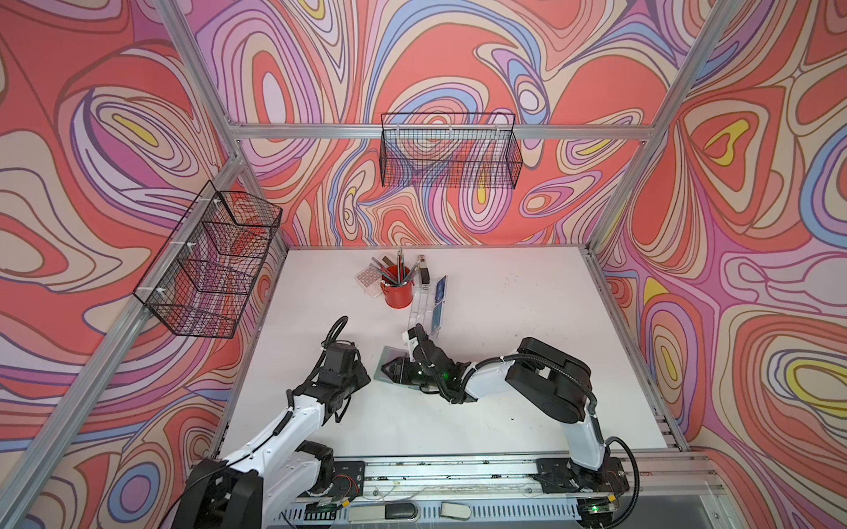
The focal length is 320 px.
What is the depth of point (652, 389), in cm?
93.5
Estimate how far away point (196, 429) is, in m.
0.787
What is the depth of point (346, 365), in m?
0.699
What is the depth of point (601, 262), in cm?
124.7
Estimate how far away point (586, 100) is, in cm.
89.7
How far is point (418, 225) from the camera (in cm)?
122.1
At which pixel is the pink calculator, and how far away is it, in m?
(369, 278), 1.122 m
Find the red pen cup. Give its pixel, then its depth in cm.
(397, 286), 100.6 cm
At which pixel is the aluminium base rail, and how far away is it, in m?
(527, 491), 0.735 m
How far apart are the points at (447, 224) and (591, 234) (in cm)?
56.2
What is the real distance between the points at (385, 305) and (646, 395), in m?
0.804
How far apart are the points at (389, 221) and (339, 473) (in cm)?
80.0
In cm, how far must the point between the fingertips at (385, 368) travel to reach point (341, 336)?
18.3
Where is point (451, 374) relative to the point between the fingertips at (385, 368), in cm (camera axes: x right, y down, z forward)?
17.1, -2.5, -13.9
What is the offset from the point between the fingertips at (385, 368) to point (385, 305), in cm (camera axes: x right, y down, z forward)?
-2.2, -16.0, 17.9
